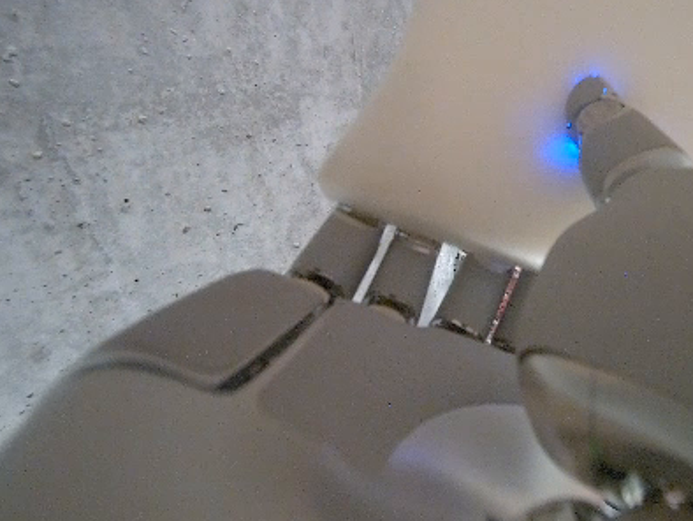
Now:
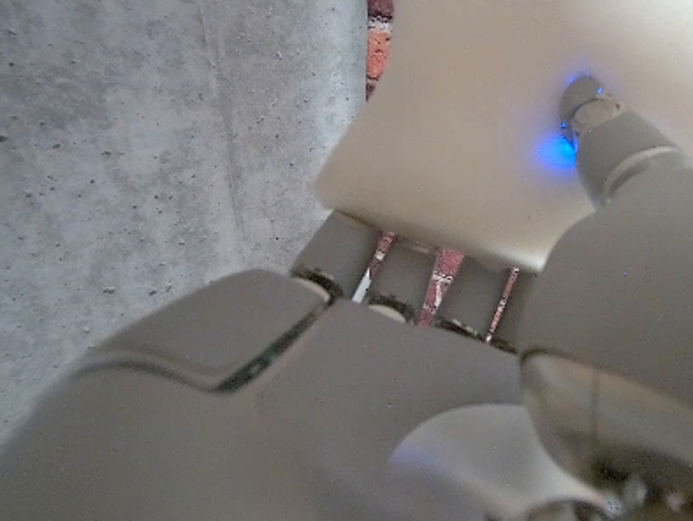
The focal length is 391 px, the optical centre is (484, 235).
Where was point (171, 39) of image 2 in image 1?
[336, 58]
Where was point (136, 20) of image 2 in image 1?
[318, 47]
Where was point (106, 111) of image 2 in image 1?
[300, 115]
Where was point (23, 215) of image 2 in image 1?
[256, 190]
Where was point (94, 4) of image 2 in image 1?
[297, 38]
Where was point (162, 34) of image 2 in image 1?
[332, 55]
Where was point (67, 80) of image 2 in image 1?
[282, 93]
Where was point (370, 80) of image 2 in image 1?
hidden
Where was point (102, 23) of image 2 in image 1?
[301, 51]
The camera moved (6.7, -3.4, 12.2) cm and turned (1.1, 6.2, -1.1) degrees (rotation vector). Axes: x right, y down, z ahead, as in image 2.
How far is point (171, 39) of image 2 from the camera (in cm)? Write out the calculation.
Same point in image 1: (336, 58)
Lens distortion: small, but non-square pixels can throw off triangulation
Depth ~ 41.4 cm
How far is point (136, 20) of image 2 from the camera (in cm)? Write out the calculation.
Same point in image 1: (318, 47)
Lens distortion: small, but non-square pixels can throw off triangulation
Depth ~ 38.3 cm
